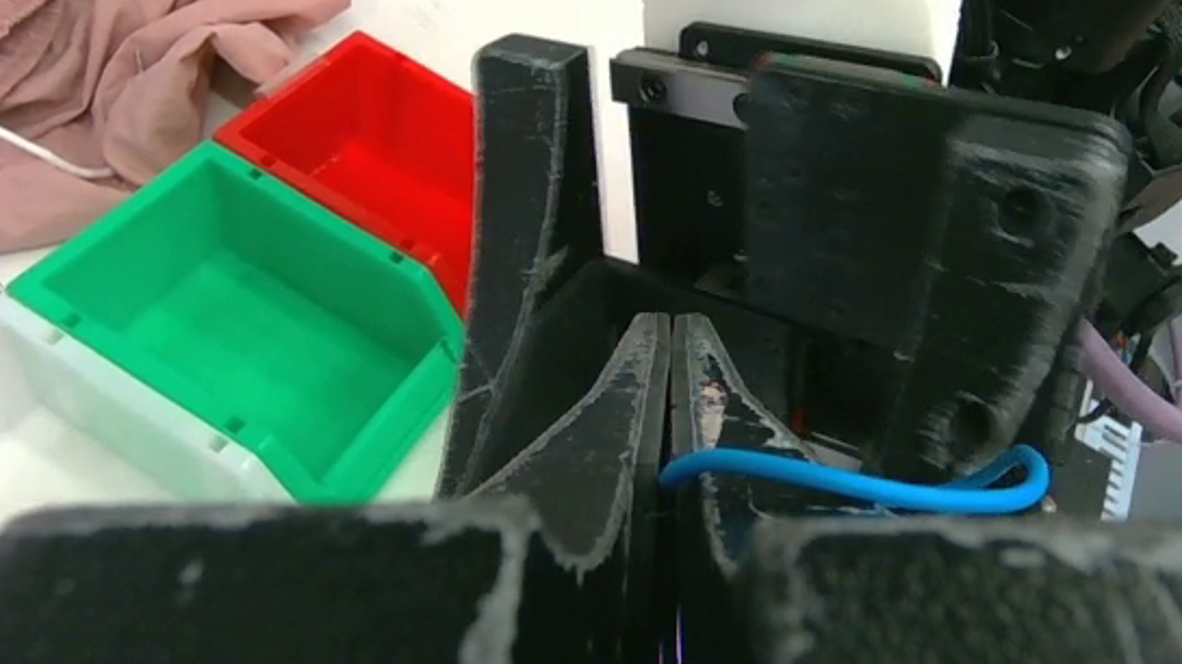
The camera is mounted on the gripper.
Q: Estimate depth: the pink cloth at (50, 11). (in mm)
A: approx. 544 mm
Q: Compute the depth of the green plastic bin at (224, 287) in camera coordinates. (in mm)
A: approx. 519 mm
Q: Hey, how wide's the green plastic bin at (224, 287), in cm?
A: approx. 11.6 cm
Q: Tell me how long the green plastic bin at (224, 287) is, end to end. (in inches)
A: approx. 7.2 in
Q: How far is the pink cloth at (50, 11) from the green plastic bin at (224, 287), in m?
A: approx. 0.198 m
